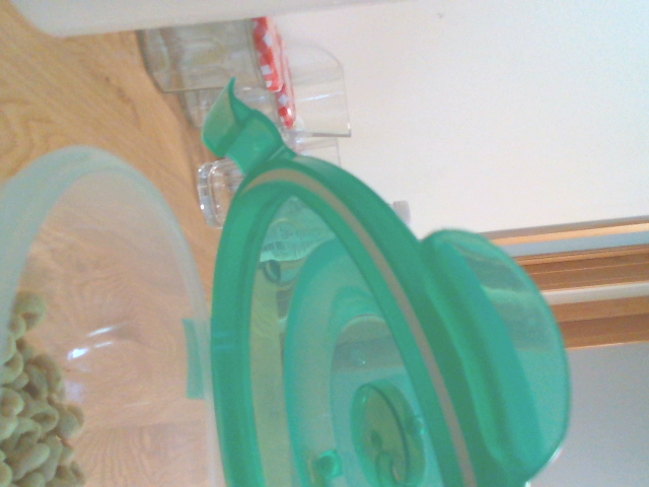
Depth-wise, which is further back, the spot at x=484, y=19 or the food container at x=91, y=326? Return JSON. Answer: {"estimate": "spot at x=484, y=19"}
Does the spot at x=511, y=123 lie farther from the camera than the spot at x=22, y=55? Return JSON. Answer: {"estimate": true}
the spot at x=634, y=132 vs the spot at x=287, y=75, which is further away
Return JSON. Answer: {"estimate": "spot at x=634, y=132"}
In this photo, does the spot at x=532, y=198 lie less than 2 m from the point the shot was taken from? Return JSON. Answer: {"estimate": true}
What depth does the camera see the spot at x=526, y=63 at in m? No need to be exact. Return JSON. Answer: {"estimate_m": 0.75}
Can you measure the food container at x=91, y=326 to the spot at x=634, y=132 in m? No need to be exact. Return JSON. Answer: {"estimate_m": 0.79}
